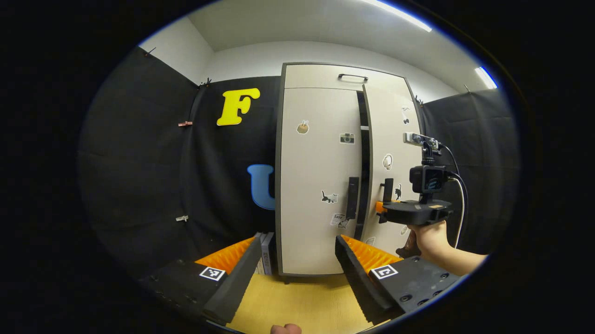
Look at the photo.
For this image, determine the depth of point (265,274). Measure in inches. 23.2
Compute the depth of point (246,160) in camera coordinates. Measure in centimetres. 87.0
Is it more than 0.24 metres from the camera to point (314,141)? yes
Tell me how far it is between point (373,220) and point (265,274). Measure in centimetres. 64.1
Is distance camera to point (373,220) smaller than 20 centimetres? no
